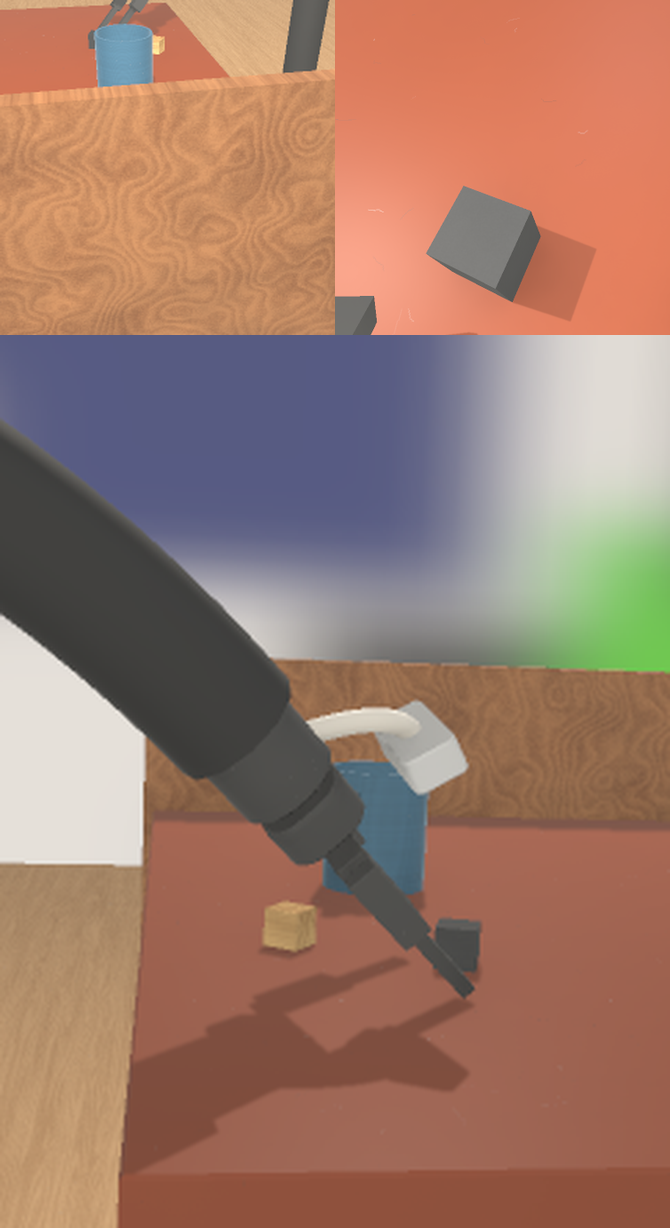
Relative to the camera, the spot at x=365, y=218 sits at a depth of 158 millimeters.
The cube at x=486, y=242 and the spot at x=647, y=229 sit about 61 millimeters from each other.
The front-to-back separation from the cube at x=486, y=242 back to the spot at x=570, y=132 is 45 millimeters.
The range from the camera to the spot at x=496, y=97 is 176 millimeters.
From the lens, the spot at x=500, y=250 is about 109 millimeters away.
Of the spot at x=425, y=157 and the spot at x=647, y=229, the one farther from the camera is the spot at x=425, y=157.
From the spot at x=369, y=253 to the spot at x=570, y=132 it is 104 millimeters.
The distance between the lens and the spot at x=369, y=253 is 149 millimeters.
